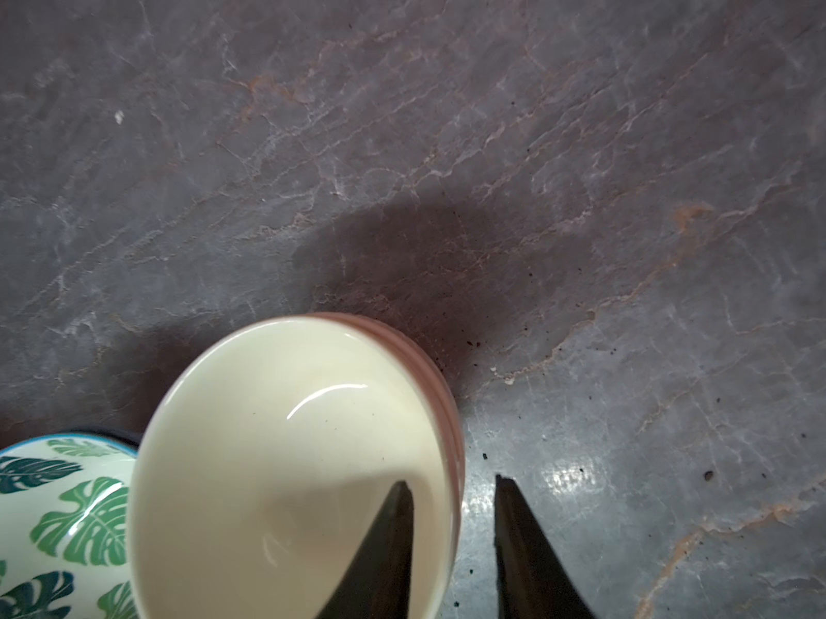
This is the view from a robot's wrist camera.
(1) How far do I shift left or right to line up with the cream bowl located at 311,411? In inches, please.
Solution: Left by 2.6 in
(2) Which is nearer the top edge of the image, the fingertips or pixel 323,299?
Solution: Pixel 323,299
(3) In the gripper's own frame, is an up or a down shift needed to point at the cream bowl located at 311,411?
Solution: Down
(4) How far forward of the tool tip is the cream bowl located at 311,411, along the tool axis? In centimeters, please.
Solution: 6.3 cm
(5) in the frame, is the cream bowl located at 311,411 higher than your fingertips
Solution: Yes
